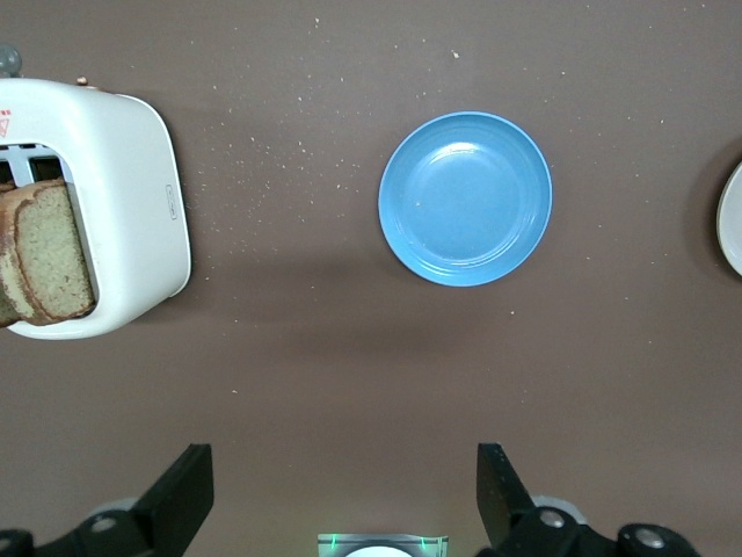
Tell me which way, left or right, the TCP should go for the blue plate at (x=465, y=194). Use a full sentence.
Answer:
To reach the blue plate at (x=465, y=194), the hand has to go right.
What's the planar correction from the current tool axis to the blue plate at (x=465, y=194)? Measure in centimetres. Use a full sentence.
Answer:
Aligning the claw with the blue plate at (x=465, y=194) in the gripper frame takes 11.5 centimetres right and 13.4 centimetres up.
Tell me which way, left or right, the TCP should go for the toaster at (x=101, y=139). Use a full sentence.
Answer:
To reach the toaster at (x=101, y=139), the hand has to go left.
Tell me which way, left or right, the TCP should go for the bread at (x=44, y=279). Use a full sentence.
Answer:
To reach the bread at (x=44, y=279), the hand has to go left.
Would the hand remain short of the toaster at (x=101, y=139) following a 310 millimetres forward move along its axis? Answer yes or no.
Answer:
No.
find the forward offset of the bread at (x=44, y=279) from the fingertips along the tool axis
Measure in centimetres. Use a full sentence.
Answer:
Counting only the direction the gripper points, the bread at (x=44, y=279) is ahead of the jaw tips by 17.7 centimetres.
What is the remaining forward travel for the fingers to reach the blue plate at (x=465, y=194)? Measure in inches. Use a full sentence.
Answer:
The approach-axis offset between the TCP and the blue plate at (x=465, y=194) is 14.7 inches.
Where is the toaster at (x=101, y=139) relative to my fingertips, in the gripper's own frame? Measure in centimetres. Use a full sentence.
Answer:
In the gripper frame, the offset from the fingertips to the toaster at (x=101, y=139) is 22.0 centimetres left, 16.3 centimetres up and 22.4 centimetres forward.
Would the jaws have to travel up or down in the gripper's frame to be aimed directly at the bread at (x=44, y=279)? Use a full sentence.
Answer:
In the tool frame, the vertical direction toward the bread at (x=44, y=279) is up.
